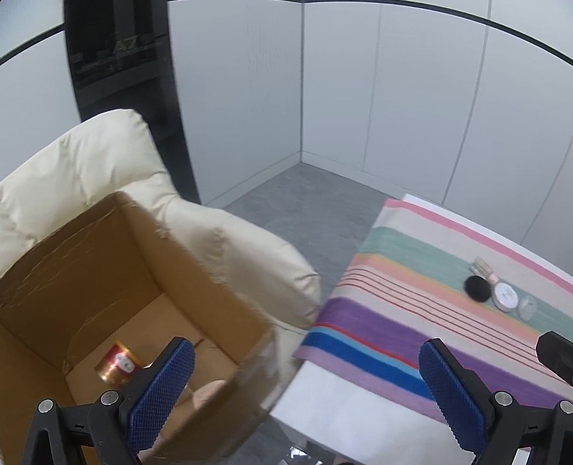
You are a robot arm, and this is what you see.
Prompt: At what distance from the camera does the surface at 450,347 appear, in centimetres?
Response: 30.2 cm.

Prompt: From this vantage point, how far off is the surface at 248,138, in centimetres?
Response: It's about 126.4 cm away.

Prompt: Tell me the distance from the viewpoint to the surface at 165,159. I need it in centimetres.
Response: 96.7 cm or so.

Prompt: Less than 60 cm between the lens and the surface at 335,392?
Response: yes

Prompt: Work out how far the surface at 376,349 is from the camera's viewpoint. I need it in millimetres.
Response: It's roughly 314 mm from the lens.

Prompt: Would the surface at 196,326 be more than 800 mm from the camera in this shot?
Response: no

